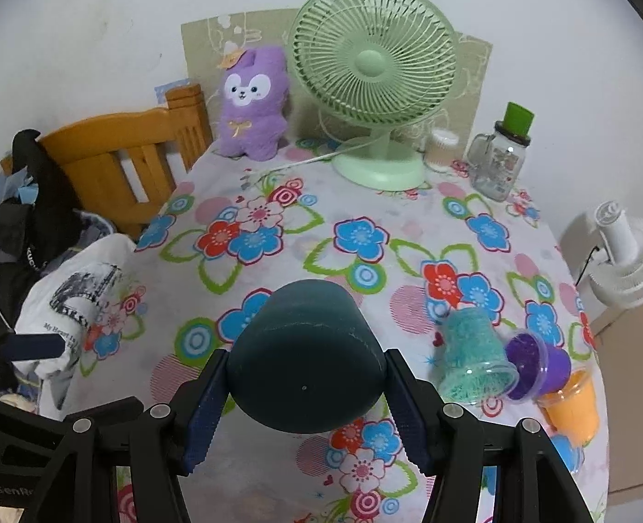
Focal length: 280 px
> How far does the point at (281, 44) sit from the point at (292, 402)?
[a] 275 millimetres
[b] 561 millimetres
b
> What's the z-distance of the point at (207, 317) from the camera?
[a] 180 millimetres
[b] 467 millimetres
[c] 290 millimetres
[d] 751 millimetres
c
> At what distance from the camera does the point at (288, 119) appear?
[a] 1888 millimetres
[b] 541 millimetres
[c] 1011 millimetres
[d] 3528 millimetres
b
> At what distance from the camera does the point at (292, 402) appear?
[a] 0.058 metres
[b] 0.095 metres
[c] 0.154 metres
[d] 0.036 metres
b
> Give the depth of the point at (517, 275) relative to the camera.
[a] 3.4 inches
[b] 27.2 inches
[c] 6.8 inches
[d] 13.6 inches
d
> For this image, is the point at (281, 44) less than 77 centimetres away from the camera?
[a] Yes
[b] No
a
